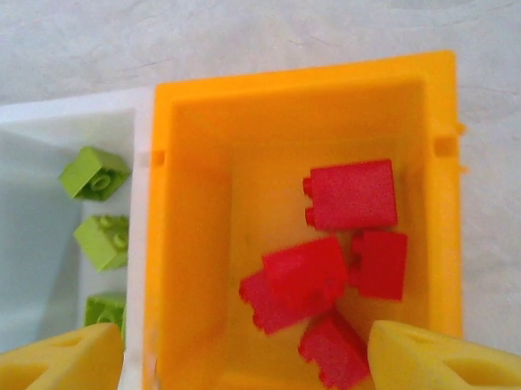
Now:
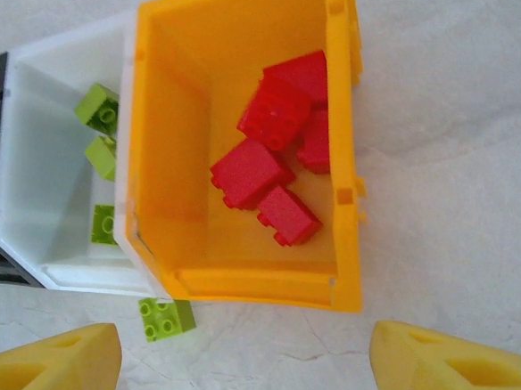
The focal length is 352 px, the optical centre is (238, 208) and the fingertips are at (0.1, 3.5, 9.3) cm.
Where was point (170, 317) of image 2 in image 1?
out of view
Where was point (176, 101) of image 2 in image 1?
[199, 203]
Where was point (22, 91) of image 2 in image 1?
out of view
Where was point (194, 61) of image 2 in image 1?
[222, 145]
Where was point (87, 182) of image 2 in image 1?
[75, 256]
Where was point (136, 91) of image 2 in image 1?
[154, 207]
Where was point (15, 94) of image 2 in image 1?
out of view
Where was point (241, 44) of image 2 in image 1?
[283, 130]
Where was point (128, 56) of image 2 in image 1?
[140, 153]
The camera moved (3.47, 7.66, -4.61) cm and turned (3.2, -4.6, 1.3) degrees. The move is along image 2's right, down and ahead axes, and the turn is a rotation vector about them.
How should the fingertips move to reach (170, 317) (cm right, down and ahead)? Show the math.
In image 1: out of view, so can't triangulate
Depth by eye ≈ 24.8 cm
Right of the camera = (x - centre x) * depth / focal length = (170 - 238) * 24.8 / 352 = -4.8 cm
Down from the camera = (y - centre y) * depth / focal length = (317 - 208) * 24.8 / 352 = 7.7 cm
Offset = (right, down, depth) - fingertips = (-4.8, 7.7, 24.8) - (0.1, 3.5, 9.3) = (-4.9, 4.2, 15.5) cm
Between the fingers? no
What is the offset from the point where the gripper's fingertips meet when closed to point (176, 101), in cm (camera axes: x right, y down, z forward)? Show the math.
In image 1: (199, 203)
Lens distortion: small
Corrected for the turn = (199, 203) rotated by (-3.2, 4.6, -1.3) degrees = (228, 223)
Parallax in y = 223 - 101 = 122 px
Pixels from centre = 223 - 208 = 15 px
Depth = (focal length * move down - pixels from centre * move ahead) / parallax = (352 * 7.66 - 15 * (-4.61)) / 122 = (2696.32 - (-69.15)) / 122 = 2765.47 / 122 = 22.7 cm
Right of the camera = (x - centre x) * depth / focal length = (176 - 238) * 22.7 / 352 = -4.0 cm
Down from the camera = (y - centre y) * depth / focal length = (101 - 208) * 22.7 / 352 = -6.9 cm
Offset = (right, down, depth) - fingertips = (-4.0, -6.9, 22.7) - (0.1, 3.5, 9.3) = (-4.1, -10.4, 13.4) cm
Between the fingers? no
